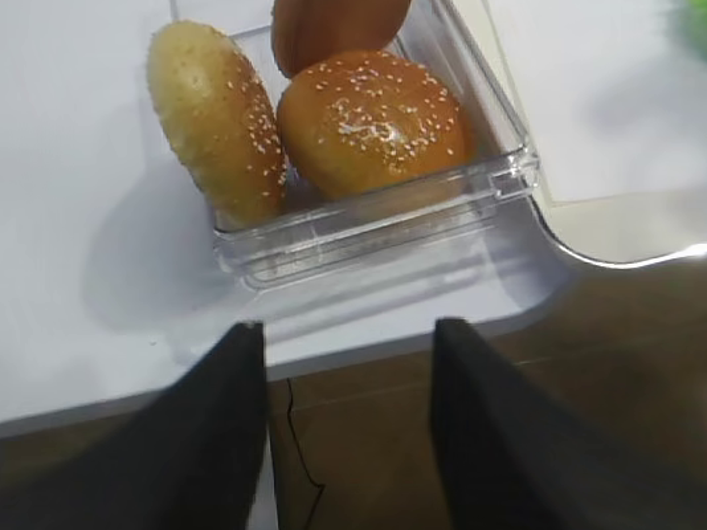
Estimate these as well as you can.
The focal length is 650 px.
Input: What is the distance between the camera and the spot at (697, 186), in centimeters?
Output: Estimated at 30.8 cm.
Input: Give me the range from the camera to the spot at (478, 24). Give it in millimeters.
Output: 387 mm, roughly.
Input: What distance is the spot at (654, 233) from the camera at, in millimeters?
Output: Maybe 293 mm.
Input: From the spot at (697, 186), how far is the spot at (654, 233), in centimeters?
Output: roughly 3.8 cm
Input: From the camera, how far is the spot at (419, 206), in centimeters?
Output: Roughly 26.7 cm from the viewpoint.
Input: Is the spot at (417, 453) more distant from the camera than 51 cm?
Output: yes
